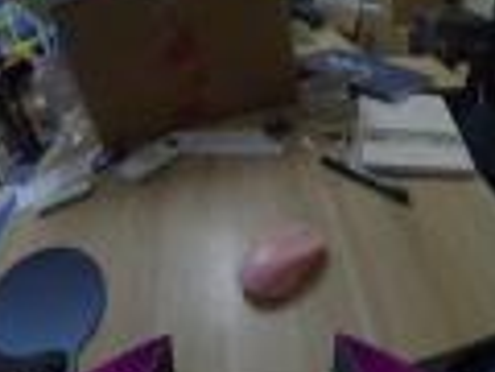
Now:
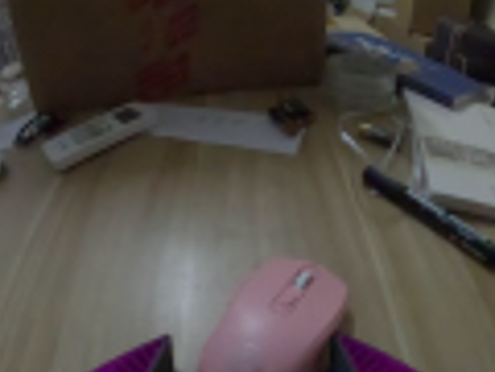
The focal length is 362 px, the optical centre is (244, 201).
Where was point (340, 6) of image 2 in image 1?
[318, 22]
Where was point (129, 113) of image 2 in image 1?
[174, 140]
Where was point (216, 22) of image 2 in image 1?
[220, 72]
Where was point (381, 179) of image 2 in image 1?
[332, 160]
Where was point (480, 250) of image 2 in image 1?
[392, 192]
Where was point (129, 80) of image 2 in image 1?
[167, 118]
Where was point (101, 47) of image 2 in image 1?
[145, 98]
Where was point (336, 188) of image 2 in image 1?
[306, 170]
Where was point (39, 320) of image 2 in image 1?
[146, 262]
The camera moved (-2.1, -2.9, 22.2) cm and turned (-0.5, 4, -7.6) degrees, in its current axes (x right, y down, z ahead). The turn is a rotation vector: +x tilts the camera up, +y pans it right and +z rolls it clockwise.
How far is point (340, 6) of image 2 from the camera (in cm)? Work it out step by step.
In image 1: (318, 22)
Lens distortion: too large to triangulate
Estimated depth ≈ 90.7 cm
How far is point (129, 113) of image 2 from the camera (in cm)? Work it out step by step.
In image 1: (174, 140)
Lens distortion: too large to triangulate
Estimated depth ≈ 39.8 cm
